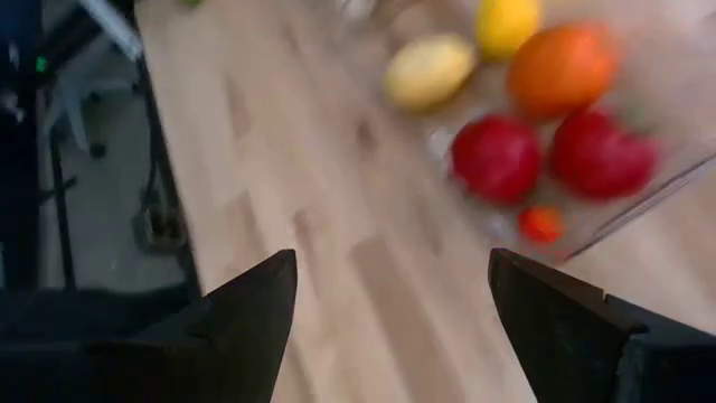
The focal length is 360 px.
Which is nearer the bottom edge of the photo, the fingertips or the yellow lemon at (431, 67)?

the fingertips

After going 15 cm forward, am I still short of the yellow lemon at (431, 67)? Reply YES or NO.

YES

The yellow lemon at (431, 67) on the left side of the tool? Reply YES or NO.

NO

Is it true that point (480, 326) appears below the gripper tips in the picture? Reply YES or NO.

YES

